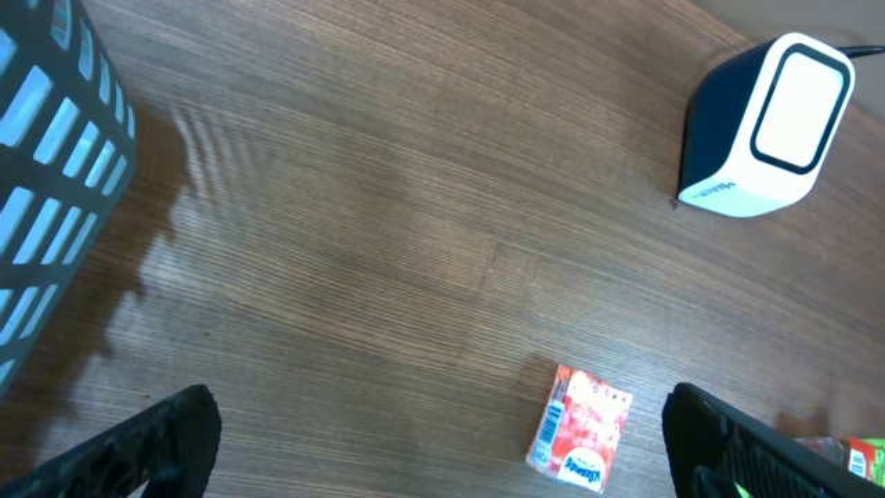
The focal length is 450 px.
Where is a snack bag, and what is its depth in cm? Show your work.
Location: (573, 448)
Edges: (544, 416), (617, 442)
Span in pixels = sqrt((617 - 544)^2 + (442 - 416)^2) = 77 px
Actual span ≈ 5.3 cm
Depth = focal length * actual span / span in pixels = 450 * 5.3 / 77 = 31.0 cm
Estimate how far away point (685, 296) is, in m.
0.38
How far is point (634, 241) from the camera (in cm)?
37.0
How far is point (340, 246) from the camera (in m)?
0.30
